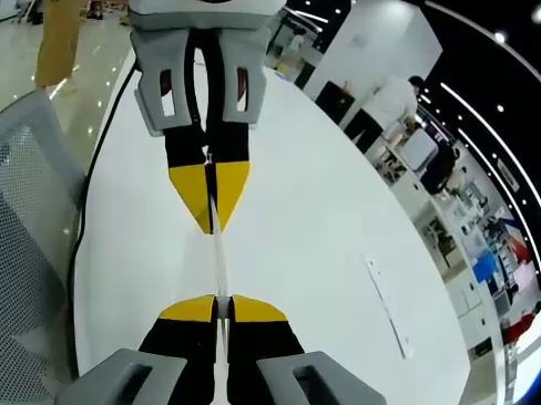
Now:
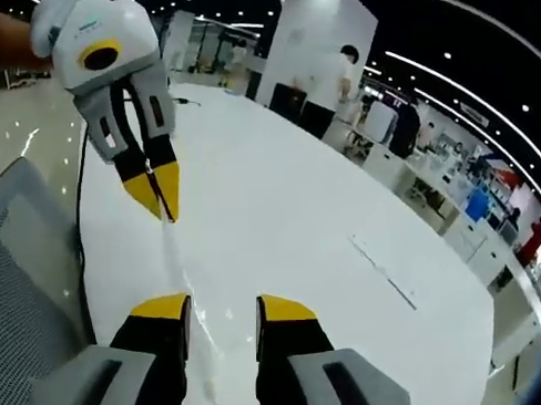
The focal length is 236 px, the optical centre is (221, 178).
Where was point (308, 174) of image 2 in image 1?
[343, 184]
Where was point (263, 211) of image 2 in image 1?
[290, 212]
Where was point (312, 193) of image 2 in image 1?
[342, 205]
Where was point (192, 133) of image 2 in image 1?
hidden
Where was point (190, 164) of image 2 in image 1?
hidden
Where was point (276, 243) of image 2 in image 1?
[295, 251]
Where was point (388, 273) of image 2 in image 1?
[391, 313]
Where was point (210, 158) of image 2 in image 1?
hidden
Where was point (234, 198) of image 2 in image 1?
[264, 189]
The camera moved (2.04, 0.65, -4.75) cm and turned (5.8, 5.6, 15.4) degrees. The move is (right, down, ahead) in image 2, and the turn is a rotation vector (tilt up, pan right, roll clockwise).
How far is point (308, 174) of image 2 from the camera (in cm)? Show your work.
In image 1: (343, 184)
Lens distortion: too large to triangulate
Estimated depth ≈ 71.0 cm
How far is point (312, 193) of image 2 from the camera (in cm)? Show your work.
In image 1: (342, 205)
Lens distortion: too large to triangulate
Estimated depth ≈ 62.0 cm
